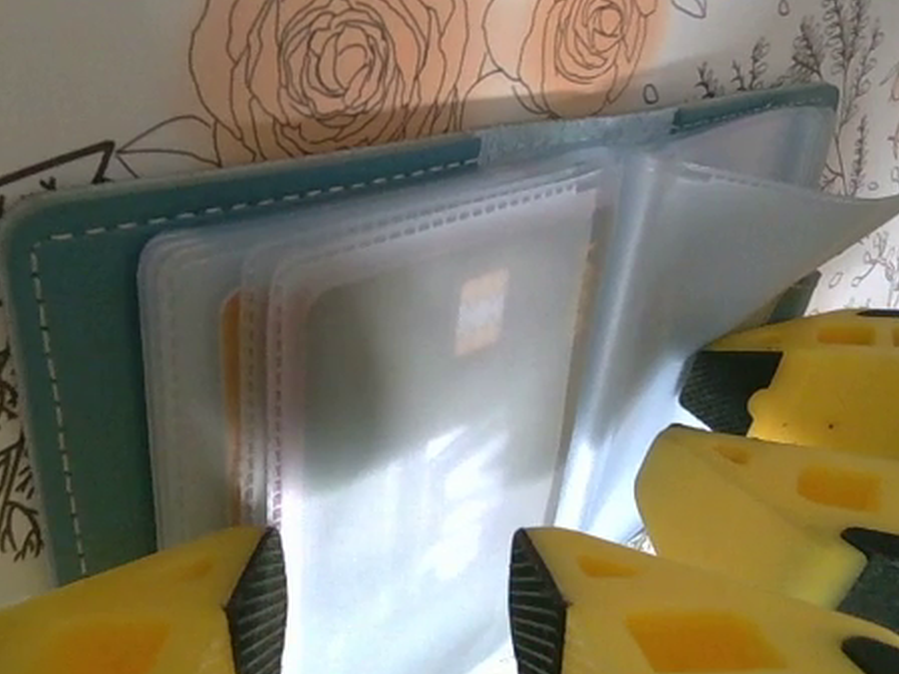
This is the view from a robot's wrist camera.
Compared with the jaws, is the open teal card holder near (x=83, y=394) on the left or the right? Left.
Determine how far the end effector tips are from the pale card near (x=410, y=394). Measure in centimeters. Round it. Approximately 2cm.
